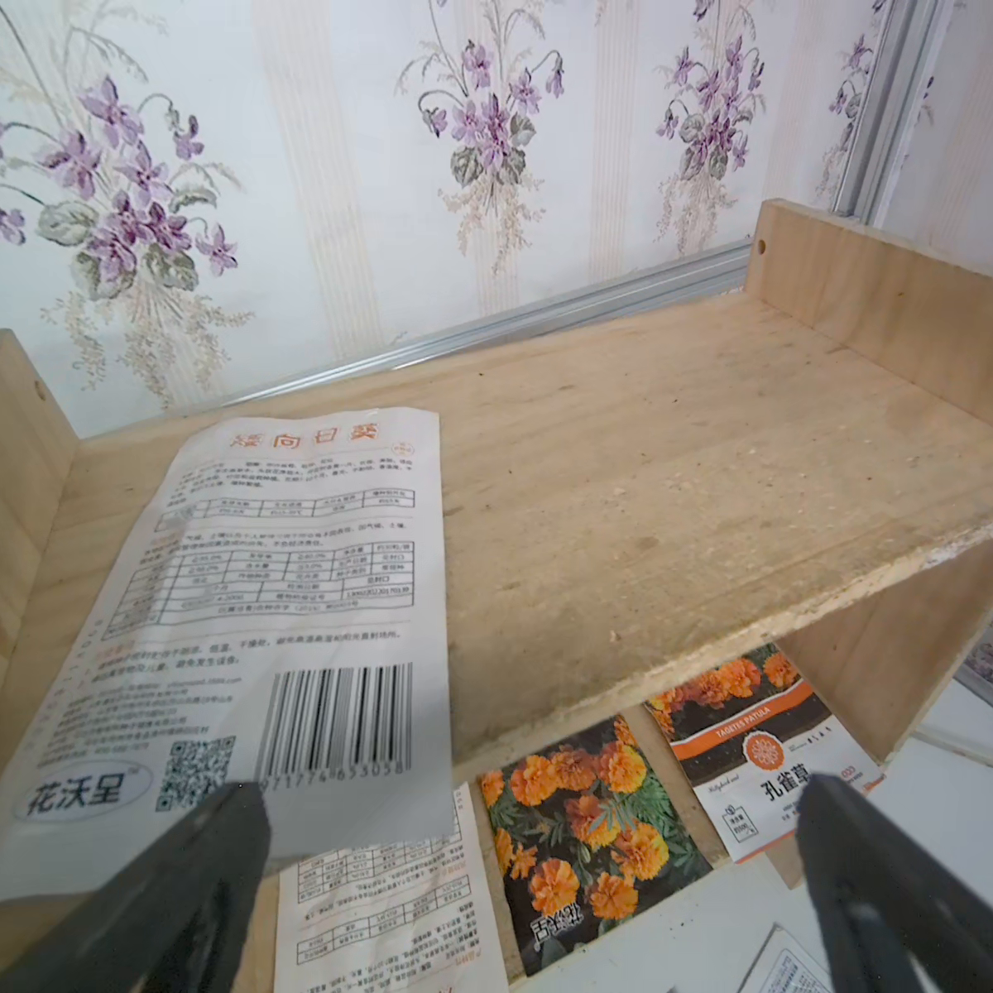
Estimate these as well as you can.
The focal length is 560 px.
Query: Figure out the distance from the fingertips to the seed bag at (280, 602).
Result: 4.3 inches
